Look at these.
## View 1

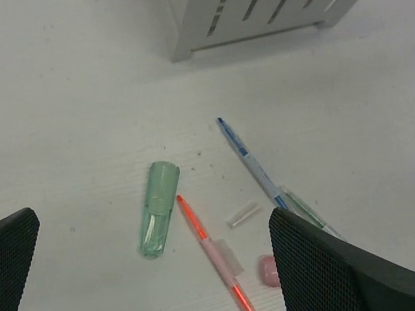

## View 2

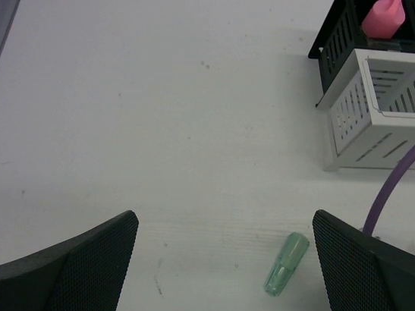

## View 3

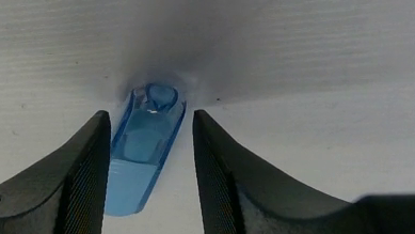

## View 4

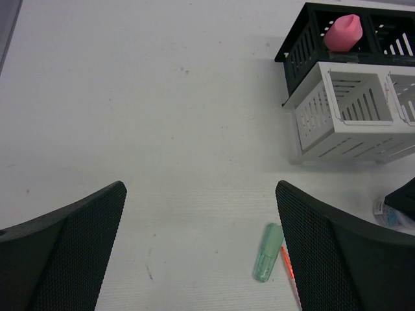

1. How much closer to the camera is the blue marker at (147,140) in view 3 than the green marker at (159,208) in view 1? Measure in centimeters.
18.7 cm
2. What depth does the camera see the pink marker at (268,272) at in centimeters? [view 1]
34.6 cm
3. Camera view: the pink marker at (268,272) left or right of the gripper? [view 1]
right
